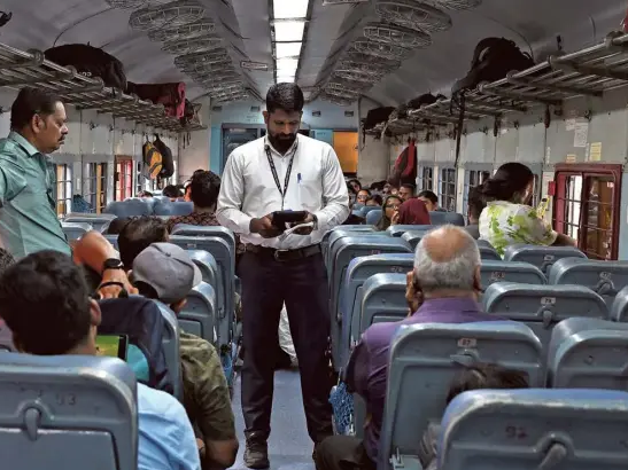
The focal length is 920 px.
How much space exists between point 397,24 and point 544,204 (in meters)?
4.62

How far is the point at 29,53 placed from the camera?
840 centimetres

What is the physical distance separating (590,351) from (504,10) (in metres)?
8.23

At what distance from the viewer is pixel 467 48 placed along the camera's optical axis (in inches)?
534

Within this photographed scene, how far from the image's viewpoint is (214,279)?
5.47m

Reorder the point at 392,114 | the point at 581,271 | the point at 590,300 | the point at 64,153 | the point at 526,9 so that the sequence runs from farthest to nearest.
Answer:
the point at 392,114
the point at 64,153
the point at 526,9
the point at 581,271
the point at 590,300

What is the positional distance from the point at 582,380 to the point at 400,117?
55.0 feet

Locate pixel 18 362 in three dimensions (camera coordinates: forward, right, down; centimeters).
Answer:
(214, -70, 30)

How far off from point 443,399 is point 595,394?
41.1 inches

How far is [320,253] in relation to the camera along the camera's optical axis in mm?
5182

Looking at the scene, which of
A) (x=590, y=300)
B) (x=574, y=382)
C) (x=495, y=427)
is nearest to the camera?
(x=495, y=427)

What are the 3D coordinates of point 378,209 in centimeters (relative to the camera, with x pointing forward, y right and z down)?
(1578, 108, -44)

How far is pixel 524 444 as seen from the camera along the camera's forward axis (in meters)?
2.20

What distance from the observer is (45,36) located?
1142 centimetres

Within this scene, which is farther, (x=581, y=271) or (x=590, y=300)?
(x=581, y=271)

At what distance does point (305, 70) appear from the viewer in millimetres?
20152

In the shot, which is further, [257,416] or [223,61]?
[223,61]

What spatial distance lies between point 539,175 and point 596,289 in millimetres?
6887

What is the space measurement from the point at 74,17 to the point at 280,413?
22.3 ft

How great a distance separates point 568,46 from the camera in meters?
10.8

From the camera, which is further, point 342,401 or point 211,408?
point 342,401

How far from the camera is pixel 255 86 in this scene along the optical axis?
79.4ft

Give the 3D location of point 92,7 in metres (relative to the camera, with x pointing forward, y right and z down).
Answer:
(11.06, -2.68, -2.77)
